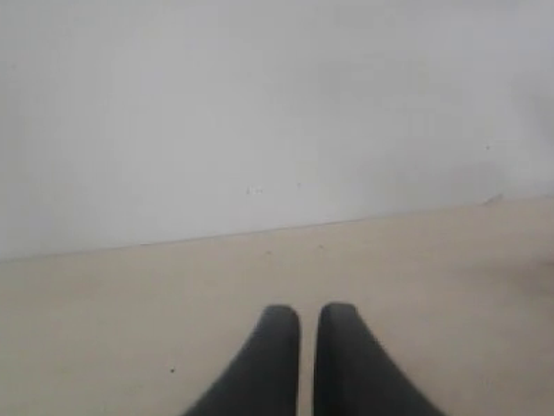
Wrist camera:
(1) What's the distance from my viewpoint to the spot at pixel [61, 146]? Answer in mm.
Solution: roughly 635mm
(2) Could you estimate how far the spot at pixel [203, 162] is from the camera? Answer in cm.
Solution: roughly 66.6cm
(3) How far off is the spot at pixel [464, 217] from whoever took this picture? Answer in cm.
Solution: roughly 71.7cm
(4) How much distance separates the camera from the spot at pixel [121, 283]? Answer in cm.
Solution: roughly 63.4cm
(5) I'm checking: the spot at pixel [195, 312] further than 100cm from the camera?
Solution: nope
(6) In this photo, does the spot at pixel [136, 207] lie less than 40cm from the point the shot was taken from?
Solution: nope
